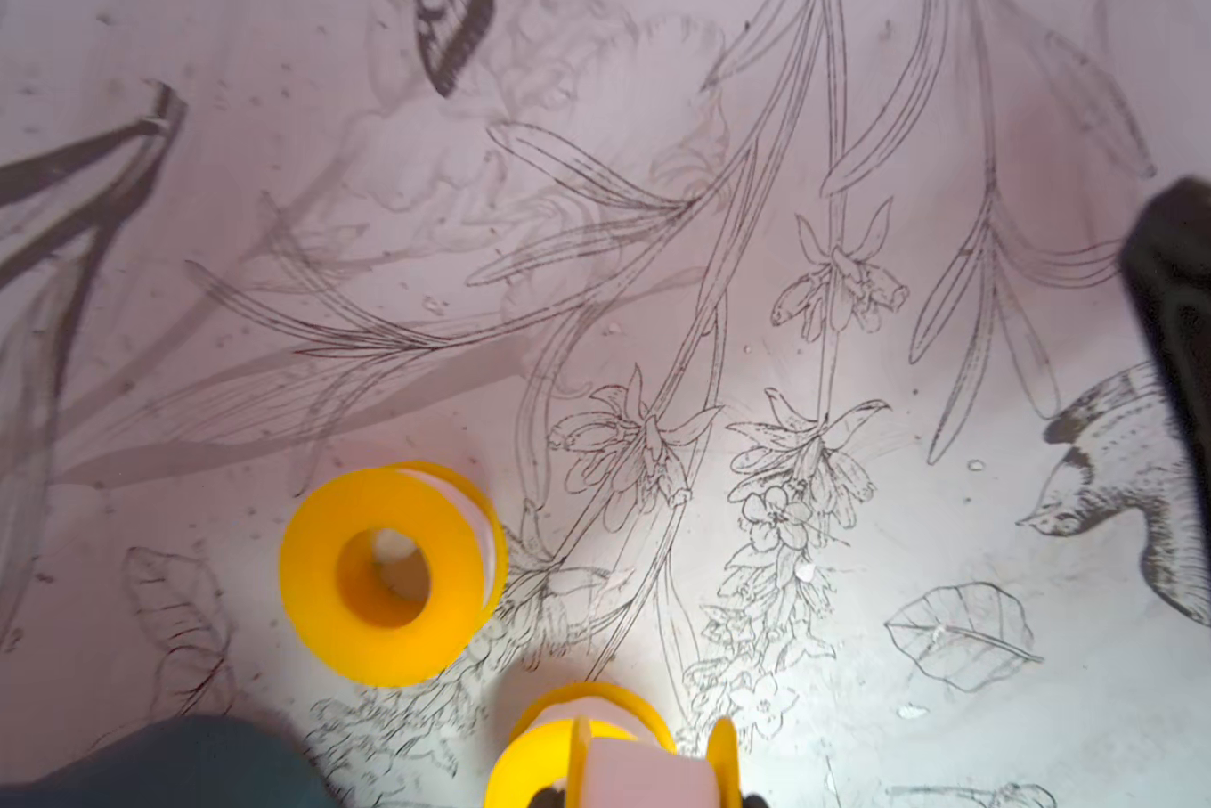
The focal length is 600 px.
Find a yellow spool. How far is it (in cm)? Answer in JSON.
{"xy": [386, 640], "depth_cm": 16.8}
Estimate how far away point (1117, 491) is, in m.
0.18
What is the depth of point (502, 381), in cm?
18.3
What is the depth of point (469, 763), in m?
0.20
